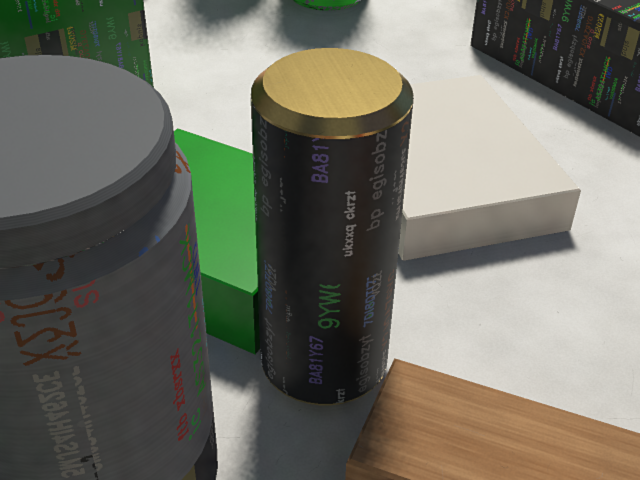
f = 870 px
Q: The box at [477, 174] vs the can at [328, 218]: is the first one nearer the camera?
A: no
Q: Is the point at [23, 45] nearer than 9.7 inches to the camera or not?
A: no
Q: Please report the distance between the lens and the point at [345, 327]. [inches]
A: ~12 inches
